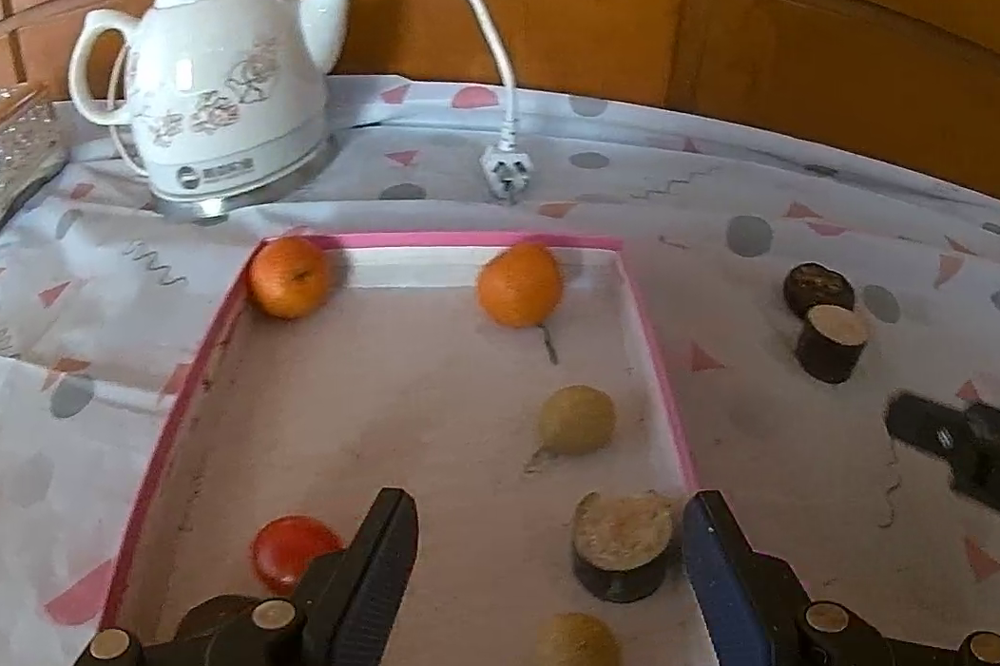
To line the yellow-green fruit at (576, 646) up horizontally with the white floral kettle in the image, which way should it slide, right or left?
Left.
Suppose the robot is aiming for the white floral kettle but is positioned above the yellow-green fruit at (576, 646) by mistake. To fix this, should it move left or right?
Left.
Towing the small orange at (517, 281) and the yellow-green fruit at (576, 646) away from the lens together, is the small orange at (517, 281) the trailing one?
No.
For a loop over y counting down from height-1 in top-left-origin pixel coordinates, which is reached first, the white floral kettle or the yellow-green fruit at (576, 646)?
The yellow-green fruit.
